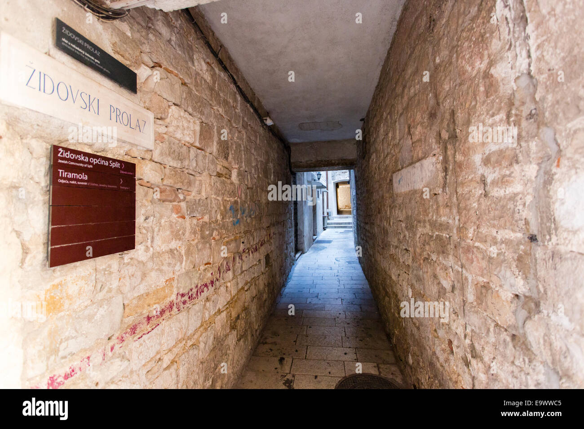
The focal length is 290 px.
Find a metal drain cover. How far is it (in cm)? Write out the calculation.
Position in the image: (365, 382)
Endpoints: (337, 383), (399, 386)
Apparent size = sqrt((399 - 337)^2 + (386 - 383)^2) = 62 px
Real size: about 56.1 cm
Distance from the camera = focal length * real size / apparent size = 290 * 56.1 / 62 = 262.4 cm
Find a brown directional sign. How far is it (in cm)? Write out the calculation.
Position in the image: (89, 207)
Endpoints: (87, 258), (93, 154)
Apparent size = sqrt((93 - 87)^2 + (258 - 154)^2) = 104 px
Real size: about 49.9 cm
Distance from the camera = focal length * real size / apparent size = 290 * 49.9 / 104 = 139.1 cm
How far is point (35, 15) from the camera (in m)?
1.264
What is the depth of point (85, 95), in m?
1.409
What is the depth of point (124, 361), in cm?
156.2
